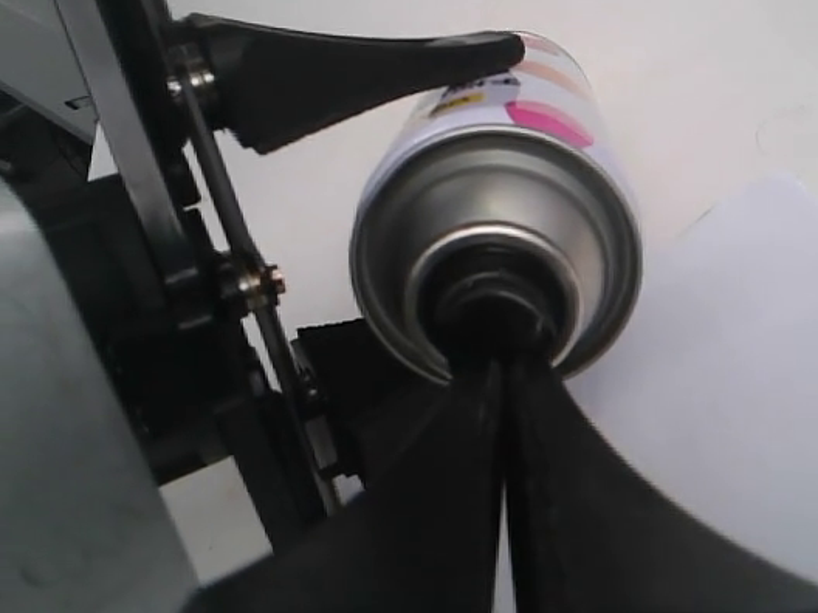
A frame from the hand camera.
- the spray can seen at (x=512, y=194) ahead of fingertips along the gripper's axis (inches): 1.3
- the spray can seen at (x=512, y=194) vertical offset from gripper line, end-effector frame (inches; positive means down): -1.3
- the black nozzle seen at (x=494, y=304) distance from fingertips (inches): 1.0
